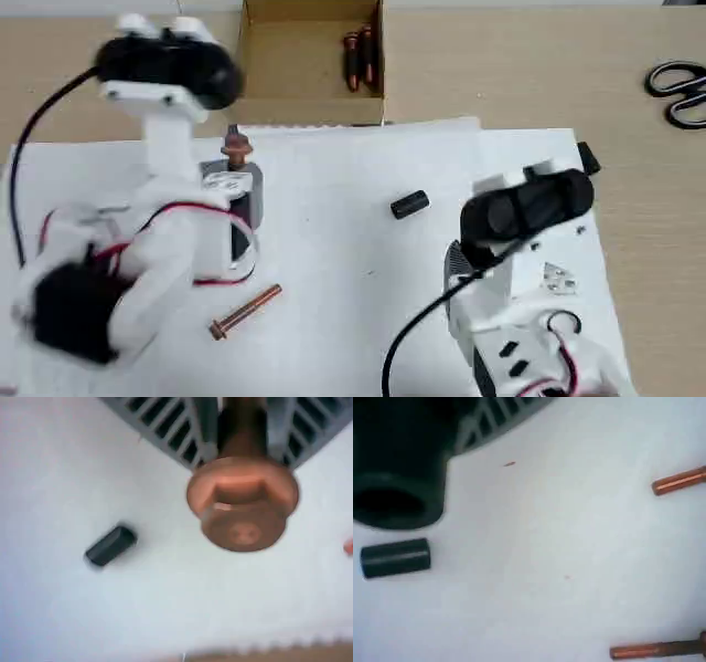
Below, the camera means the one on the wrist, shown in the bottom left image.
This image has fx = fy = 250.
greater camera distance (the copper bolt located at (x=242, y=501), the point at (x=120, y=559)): The point at (x=120, y=559)
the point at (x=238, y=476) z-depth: 7 centimeters
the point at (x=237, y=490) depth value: 7 centimeters
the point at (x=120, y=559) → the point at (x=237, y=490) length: 26 centimeters
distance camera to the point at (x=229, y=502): 7 centimeters
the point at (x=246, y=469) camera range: 7 centimeters
